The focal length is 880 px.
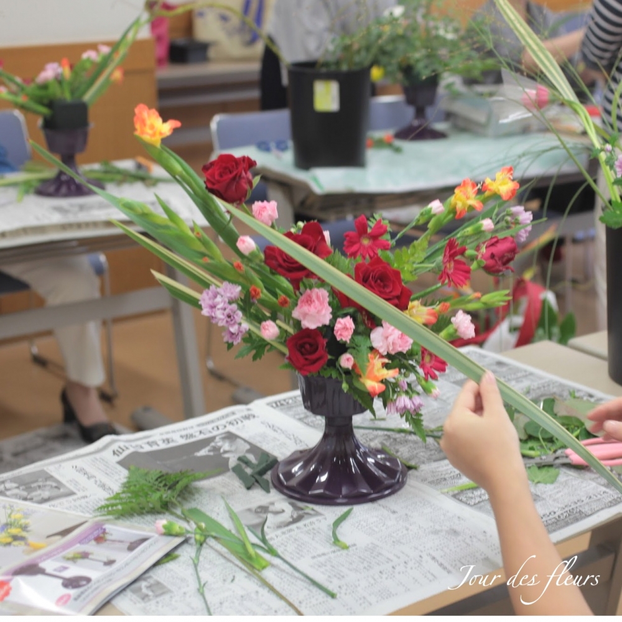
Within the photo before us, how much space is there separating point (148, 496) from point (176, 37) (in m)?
4.16

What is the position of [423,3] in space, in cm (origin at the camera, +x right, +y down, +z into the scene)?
(33, -91, 261)

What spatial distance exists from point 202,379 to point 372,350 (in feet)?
7.25

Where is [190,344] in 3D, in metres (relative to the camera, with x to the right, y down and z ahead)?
(-0.32, 0.09, 2.31)

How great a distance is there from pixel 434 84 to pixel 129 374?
55.8 inches

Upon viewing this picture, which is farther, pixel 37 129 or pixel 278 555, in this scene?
pixel 37 129

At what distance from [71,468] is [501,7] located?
0.80 metres

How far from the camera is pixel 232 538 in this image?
0.89m

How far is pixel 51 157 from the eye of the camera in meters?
0.96

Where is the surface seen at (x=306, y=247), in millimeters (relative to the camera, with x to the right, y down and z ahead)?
(-5, -63, 880)

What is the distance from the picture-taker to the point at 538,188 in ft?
10.3

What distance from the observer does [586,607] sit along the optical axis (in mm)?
748

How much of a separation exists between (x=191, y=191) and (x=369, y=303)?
0.80ft

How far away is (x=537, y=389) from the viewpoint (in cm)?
127

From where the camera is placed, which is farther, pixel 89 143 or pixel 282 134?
pixel 89 143

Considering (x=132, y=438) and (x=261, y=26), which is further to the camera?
(x=261, y=26)

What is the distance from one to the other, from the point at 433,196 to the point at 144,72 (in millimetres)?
1615

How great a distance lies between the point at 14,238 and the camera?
6.39 ft

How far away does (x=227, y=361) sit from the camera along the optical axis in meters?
3.18

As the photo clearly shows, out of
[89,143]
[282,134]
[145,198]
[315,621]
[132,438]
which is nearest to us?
[315,621]

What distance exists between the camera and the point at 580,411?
1.16 metres

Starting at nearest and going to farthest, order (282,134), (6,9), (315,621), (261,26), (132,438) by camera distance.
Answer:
1. (315,621)
2. (132,438)
3. (6,9)
4. (282,134)
5. (261,26)

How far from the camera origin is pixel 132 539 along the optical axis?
887 mm
